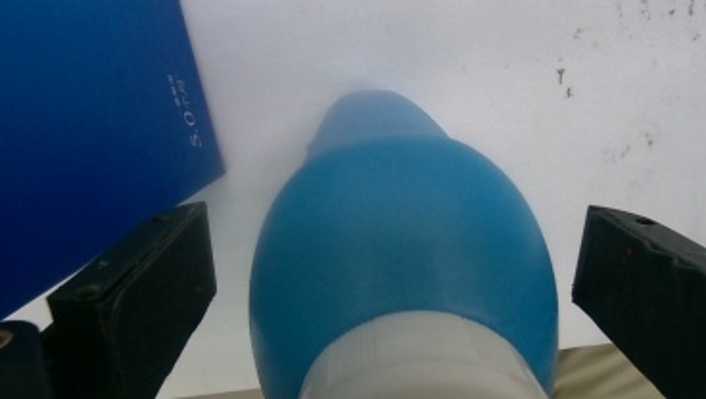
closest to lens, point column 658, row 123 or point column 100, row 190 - Point column 100, row 190
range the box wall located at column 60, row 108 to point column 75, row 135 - 0.008m
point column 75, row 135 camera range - 0.114m
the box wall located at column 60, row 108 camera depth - 0.109m
